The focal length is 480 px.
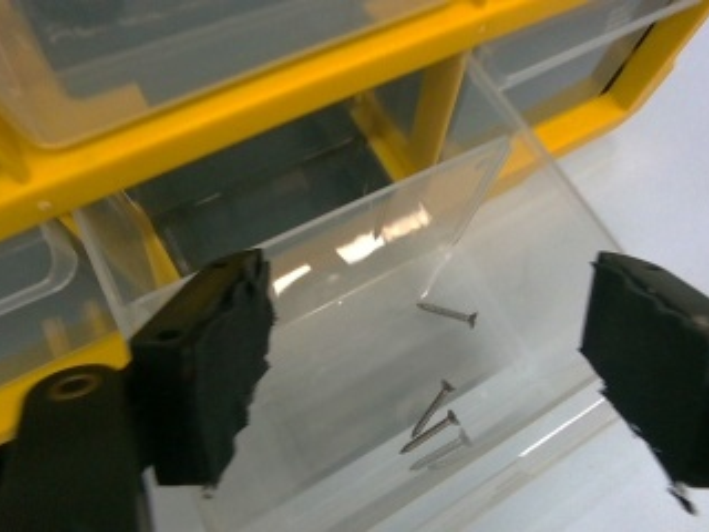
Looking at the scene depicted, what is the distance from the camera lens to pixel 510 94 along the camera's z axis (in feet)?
0.616

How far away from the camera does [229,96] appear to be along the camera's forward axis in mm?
116

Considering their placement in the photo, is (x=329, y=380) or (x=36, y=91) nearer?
(x=36, y=91)

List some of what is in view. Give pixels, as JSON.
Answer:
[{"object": "clear drawer", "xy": [391, 333]}]

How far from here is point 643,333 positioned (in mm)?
79

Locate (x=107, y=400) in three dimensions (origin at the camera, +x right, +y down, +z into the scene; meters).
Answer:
(-0.032, 0.018, 0.065)

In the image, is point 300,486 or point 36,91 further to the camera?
point 300,486

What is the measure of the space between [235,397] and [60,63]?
0.230ft

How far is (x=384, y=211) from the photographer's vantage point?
5.57 inches

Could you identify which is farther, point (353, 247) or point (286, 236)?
point (353, 247)

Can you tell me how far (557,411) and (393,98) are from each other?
0.148 m

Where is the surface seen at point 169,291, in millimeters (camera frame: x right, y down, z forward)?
(-37, 5, 100)

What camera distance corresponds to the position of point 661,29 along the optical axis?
0.665ft

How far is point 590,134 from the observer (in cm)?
24.2

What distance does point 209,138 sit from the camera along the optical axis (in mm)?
118

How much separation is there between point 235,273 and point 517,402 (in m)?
0.159

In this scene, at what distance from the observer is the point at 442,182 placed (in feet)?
0.470
